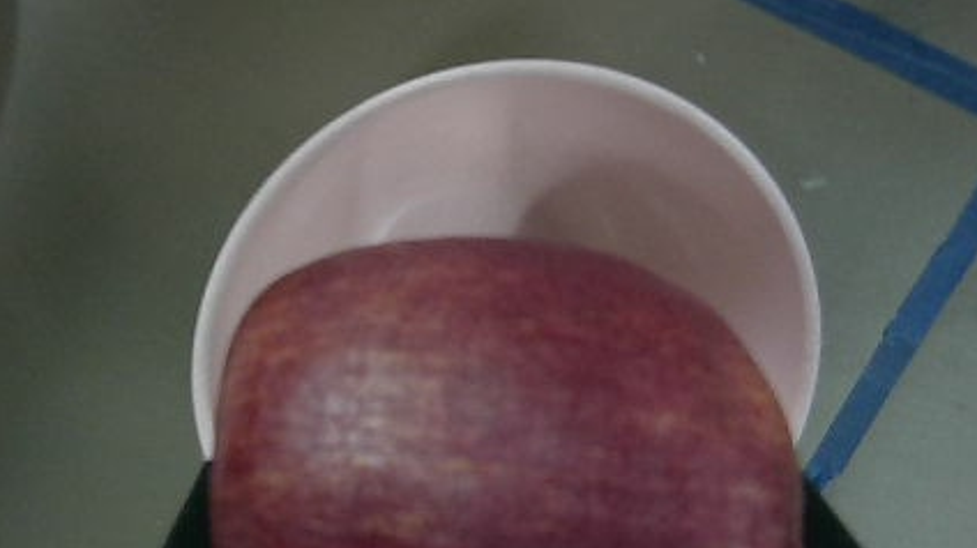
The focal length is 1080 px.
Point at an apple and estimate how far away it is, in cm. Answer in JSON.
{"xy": [505, 480], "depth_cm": 10.6}
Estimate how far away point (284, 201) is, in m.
0.197
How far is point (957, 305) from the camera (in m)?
0.270
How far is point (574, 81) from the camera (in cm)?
23.1
